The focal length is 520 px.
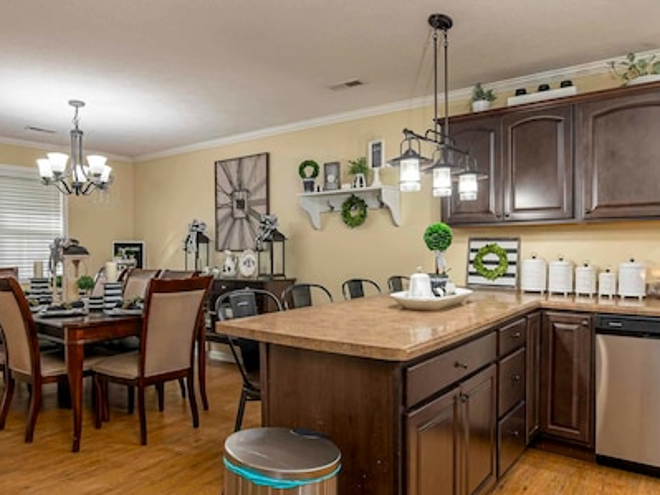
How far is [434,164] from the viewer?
280 cm

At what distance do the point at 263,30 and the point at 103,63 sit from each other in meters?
1.23

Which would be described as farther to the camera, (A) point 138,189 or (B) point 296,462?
(A) point 138,189

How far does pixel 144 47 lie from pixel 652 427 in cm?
366

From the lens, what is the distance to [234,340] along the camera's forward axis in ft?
9.69

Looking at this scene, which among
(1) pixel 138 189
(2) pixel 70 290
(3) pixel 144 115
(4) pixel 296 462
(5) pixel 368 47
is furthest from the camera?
(1) pixel 138 189

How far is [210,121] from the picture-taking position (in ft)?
16.8

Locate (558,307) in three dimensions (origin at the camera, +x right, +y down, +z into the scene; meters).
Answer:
(1.32, 0.35, 2.99)

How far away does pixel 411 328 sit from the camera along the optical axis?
2.02 meters

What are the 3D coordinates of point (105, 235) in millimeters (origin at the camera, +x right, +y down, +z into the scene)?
(-2865, -135, 6549)

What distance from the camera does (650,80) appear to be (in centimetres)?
318

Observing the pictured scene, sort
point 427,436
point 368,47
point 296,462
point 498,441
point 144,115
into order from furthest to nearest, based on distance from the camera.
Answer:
point 144,115, point 368,47, point 498,441, point 427,436, point 296,462

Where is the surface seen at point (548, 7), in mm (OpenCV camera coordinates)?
(1152, -1258, 2843)

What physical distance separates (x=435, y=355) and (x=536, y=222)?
79.7 inches

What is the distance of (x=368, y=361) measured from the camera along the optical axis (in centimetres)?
173

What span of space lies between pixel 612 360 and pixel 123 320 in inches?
119

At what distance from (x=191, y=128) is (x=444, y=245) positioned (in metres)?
3.48

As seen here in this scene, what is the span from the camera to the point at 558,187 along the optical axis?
3.43m

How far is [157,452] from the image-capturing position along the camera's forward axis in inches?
121

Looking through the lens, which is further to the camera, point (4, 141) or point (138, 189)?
point (138, 189)

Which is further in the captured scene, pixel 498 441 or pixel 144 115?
pixel 144 115

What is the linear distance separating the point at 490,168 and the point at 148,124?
337cm

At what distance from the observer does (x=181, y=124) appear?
5235 mm
